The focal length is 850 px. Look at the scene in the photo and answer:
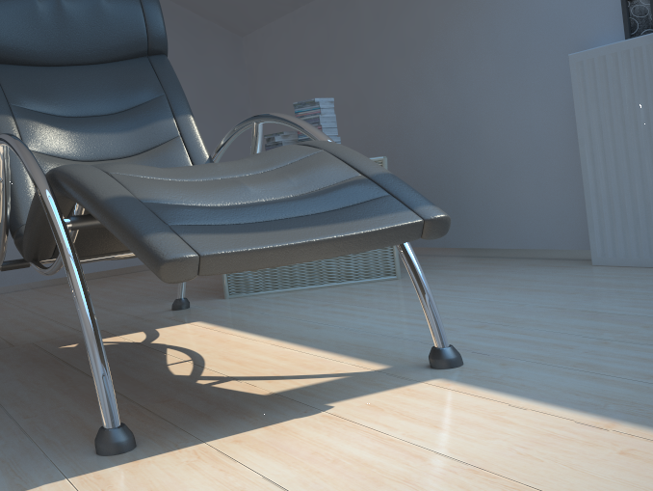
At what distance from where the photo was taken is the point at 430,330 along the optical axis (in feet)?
6.40

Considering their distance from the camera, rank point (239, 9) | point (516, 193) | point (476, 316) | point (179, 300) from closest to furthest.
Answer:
point (476, 316) → point (179, 300) → point (516, 193) → point (239, 9)

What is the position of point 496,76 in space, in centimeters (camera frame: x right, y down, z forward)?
(74, -74, 376)

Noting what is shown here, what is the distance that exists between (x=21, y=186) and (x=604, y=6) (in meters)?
2.19

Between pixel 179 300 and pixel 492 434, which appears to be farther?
pixel 179 300

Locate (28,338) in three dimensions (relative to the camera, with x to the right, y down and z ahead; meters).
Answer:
(-1.10, 0.34, 3.12)

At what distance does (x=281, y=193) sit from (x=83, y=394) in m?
0.72

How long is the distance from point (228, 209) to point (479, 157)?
2456 mm

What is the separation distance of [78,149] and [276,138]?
1268mm

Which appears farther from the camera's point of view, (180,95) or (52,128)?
(180,95)

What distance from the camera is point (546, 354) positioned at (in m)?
1.94

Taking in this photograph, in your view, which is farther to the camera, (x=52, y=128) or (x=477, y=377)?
(x=52, y=128)

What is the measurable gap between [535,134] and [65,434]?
2511 millimetres

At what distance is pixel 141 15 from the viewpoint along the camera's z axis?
10.1ft

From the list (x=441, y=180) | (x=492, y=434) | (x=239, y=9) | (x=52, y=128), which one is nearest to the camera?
(x=492, y=434)

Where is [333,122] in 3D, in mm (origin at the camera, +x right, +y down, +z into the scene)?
(31, -544, 3754)

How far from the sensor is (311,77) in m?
5.14

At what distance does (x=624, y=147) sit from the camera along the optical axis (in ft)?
10.1

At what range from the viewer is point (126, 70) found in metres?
3.00

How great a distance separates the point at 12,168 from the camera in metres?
2.52

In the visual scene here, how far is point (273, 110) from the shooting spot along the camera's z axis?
18.5ft

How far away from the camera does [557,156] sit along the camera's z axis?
3532mm

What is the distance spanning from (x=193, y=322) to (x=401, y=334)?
94 cm
